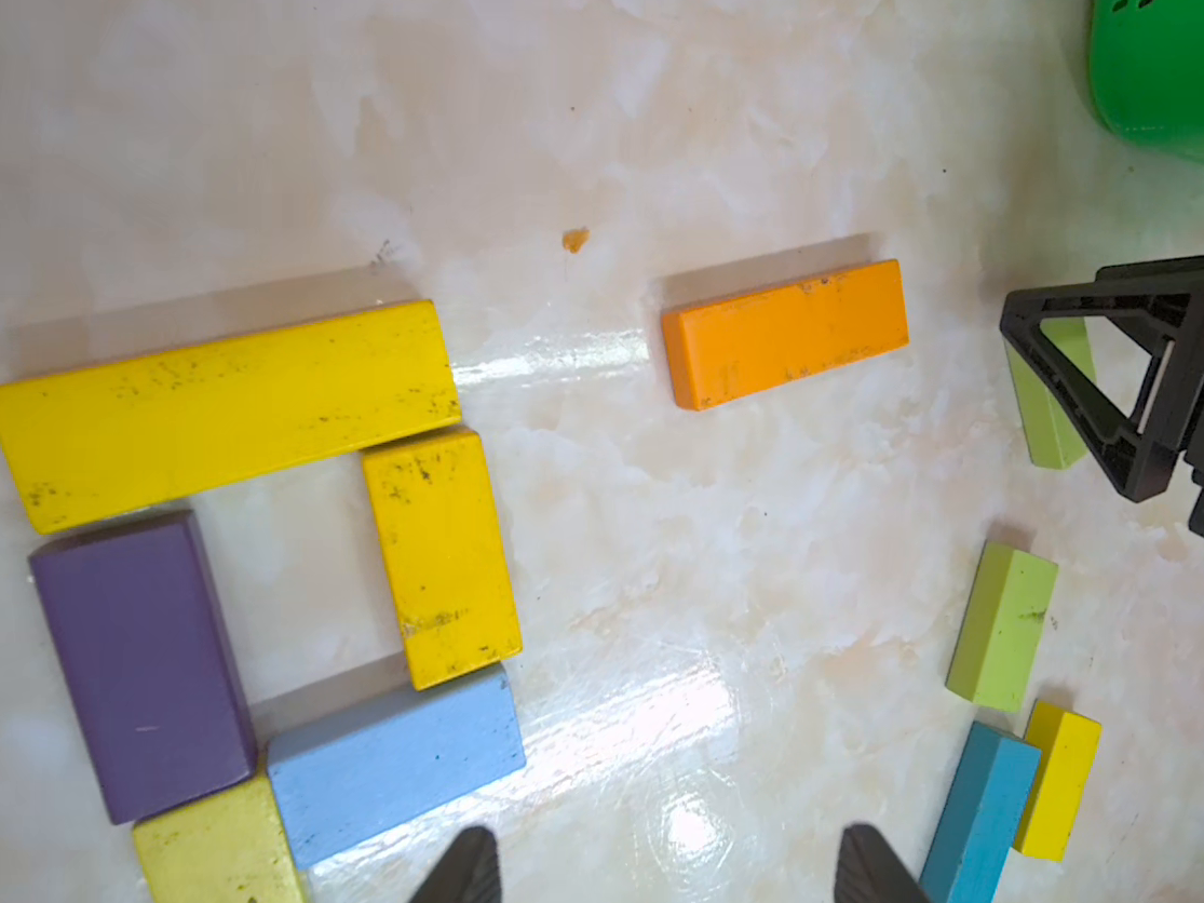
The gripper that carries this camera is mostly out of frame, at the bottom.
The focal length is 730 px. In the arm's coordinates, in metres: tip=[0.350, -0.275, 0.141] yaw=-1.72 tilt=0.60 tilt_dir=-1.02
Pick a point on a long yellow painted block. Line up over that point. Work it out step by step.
Long yellow painted block: at (121, 436)
Going straight down, the gripper lands at: (485, 614)
Offset right in the picture ≈ -0.076 m
Offset up in the picture ≈ 0.047 m
Picture right, in the arm's axes = (cos(yaw), sin(yaw)) = (cos(-1.72), sin(-1.72)) = (-0.149, -0.989)
Picture up, in the arm's axes = (-sin(yaw), cos(yaw)) = (0.989, -0.149)
Move = offset right · picture right + offset up · picture up = -0.076 · (-0.149, -0.989) + 0.047 · (0.989, -0.149) = (0.058, 0.068) m
New position = tip + move = (0.350, -0.275) + (0.058, 0.068) = (0.408, -0.207) m
Distance to move = √(0.058² + 0.068²) = 0.089 m
Lined up before moving (within 0.02 m)? 0.089 ≥ 0.02, so no
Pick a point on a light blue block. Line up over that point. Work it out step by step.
Light blue block: at (395, 755)
Going straight down, the gripper lands at: (485, 614)
Offset right in the picture ≈ -0.024 m
Offset up in the picture ≈ -0.032 m
Picture right, in the arm's axes = (cos(yaw), sin(yaw)) = (cos(-1.72), sin(-1.72)) = (-0.149, -0.989)
Picture up, in the arm's axes = (-sin(yaw), cos(yaw)) = (0.989, -0.149)
Move = offset right · picture right + offset up · picture up = -0.024 · (-0.149, -0.989) + (-0.032) · (0.989, -0.149) = (-0.028, 0.029) m
New position = tip + move = (0.350, -0.275) + (-0.028, 0.029) = (0.322, -0.246) m
Distance to move = √((-0.028)² + 0.029²) = 0.040 m
Lined up before moving (within 0.02 m)? 0.040 ≥ 0.02, so no
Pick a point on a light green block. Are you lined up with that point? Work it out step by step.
Light green block: at (1014, 580)
Going straight down, the gripper lands at: (485, 614)
Offset right in the picture ≈ 0.207 m
Offset up in the picture ≈ -0.017 m (measured in the arm's xy plane; from this camera angle, the point appears above the landing spot)
Picture right, in the arm's axes = (cos(yaw), sin(yaw)) = (cos(-1.72), sin(-1.72)) = (-0.149, -0.989)
Picture up, in the arm's axes = (-sin(yaw), cos(yaw)) = (0.989, -0.149)
Move = offset right · picture right + offset up · picture up = 0.207 · (-0.149, -0.989) + (-0.017) · (0.989, -0.149) = (-0.048, -0.202) m
New position = tip + move = (0.350, -0.275) + (-0.048, -0.202) = (0.302, -0.477) m
Distance to move = √((-0.048)² + (-0.202)²) = 0.208 m
Lined up (within 0.02 m)? 0.208 ≥ 0.02, so no
